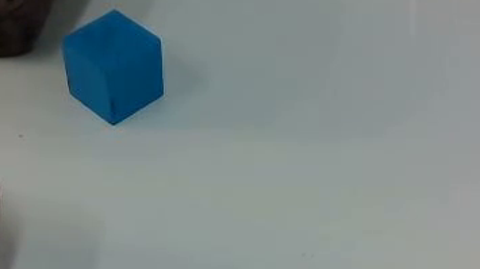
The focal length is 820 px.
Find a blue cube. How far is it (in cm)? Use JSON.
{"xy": [112, 56], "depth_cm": 54.3}
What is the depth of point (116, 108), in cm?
56.3
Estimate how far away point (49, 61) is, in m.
0.620
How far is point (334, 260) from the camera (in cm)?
49.1
